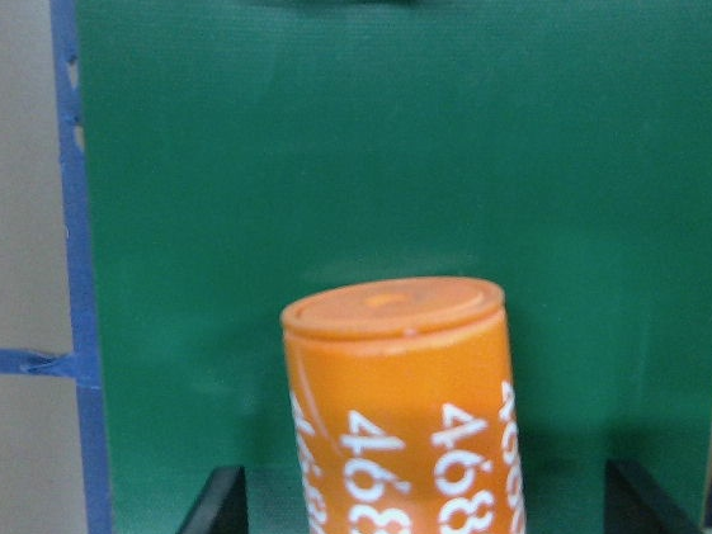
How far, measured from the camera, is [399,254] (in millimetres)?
138

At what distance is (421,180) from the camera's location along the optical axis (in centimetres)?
13.4

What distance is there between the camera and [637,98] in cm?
12.8

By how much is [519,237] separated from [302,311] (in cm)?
5.3

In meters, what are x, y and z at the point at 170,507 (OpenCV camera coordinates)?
(-0.047, 0.061, 0.152)

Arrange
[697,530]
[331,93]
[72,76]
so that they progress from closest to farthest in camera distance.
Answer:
[697,530] < [331,93] < [72,76]

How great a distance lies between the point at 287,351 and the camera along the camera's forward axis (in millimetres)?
121

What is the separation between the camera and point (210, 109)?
0.440ft

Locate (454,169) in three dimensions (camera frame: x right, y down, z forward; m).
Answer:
(0.023, -0.022, 0.134)

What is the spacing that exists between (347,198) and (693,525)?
0.097 meters

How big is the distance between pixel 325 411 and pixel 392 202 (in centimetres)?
5.0

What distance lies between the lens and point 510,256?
0.446ft

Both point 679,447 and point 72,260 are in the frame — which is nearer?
point 679,447

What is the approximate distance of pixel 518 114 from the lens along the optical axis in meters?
0.131

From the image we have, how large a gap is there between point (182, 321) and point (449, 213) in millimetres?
69

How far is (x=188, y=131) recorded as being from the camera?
0.135 metres

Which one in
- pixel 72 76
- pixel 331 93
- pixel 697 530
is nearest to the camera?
pixel 697 530

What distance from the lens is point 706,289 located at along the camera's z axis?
133 mm

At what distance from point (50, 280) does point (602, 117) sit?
0.631 feet

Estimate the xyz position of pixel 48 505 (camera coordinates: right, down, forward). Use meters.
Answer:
(-0.120, 0.093, 0.235)

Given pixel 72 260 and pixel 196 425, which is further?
pixel 72 260

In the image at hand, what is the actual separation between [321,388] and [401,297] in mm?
26

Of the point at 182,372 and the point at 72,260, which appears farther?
the point at 72,260
